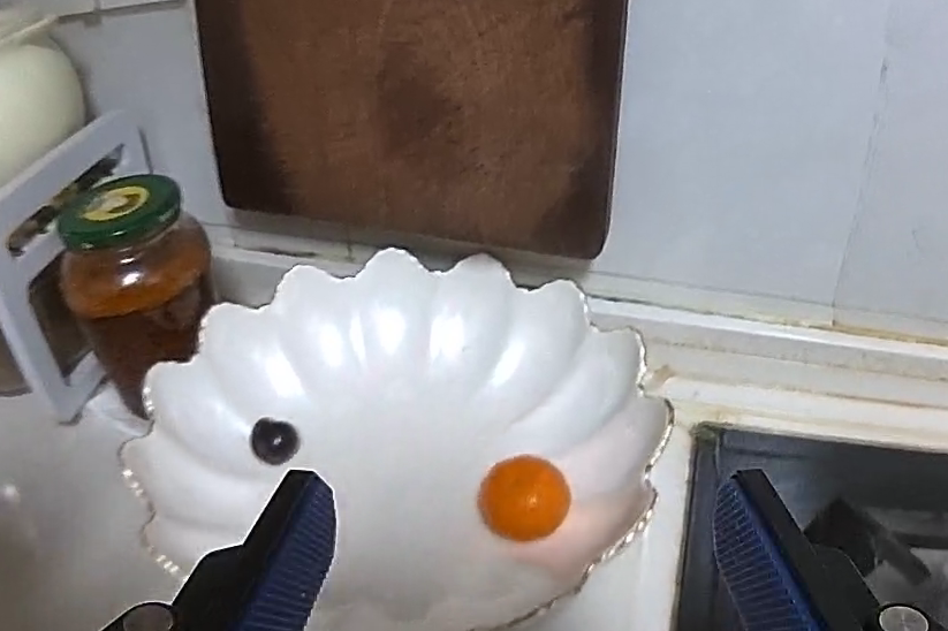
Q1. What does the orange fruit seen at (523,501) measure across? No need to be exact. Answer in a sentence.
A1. The true width of the orange fruit seen at (523,501) is 46 millimeters.

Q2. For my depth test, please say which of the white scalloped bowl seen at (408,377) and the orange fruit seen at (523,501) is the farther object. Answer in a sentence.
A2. Depth comparison of the white scalloped bowl seen at (408,377) and the orange fruit seen at (523,501): the farther is the white scalloped bowl.

